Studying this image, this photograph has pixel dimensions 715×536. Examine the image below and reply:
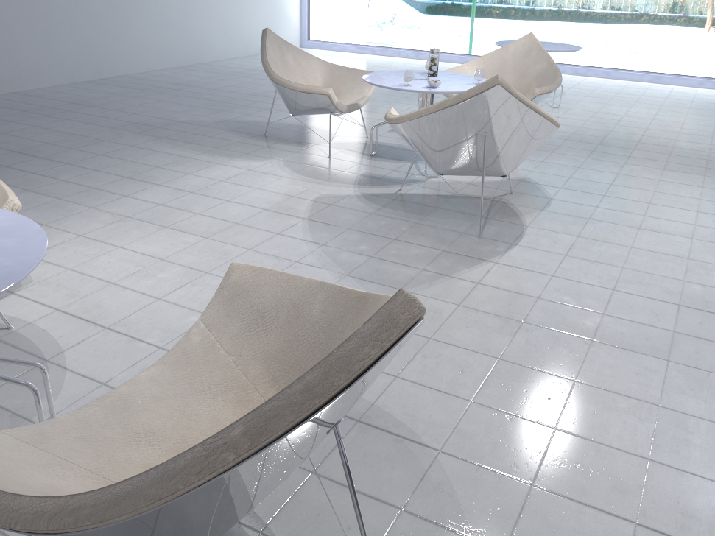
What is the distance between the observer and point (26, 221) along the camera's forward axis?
173 cm

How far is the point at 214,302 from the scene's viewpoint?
65.2 inches

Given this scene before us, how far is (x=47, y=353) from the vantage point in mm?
2118

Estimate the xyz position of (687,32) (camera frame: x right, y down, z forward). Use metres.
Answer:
(4.53, -3.23, 9.02)

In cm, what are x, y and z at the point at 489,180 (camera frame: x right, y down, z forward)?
(81, -54, 404)

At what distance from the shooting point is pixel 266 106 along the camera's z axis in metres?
5.88

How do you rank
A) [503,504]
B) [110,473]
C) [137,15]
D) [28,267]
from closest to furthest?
[110,473]
[28,267]
[503,504]
[137,15]

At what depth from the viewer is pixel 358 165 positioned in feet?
14.0

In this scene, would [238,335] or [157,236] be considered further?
[157,236]

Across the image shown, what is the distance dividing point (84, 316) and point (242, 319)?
102 cm

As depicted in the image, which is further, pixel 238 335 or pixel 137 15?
pixel 137 15

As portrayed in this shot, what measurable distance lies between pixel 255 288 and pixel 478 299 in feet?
3.93

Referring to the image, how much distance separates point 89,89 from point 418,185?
4024 millimetres

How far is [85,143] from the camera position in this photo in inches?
177

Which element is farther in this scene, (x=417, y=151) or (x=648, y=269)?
(x=417, y=151)

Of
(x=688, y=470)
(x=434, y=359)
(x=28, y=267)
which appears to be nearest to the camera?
(x=28, y=267)

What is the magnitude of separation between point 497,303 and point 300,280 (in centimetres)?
117

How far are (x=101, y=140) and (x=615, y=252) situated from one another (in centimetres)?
349

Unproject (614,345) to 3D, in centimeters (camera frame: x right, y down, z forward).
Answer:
(90, 27, 229)

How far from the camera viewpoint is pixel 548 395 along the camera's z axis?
201cm

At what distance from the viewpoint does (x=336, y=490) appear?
1.61 meters

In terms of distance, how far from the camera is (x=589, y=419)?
1.91 m

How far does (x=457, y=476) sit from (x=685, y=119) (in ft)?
17.9
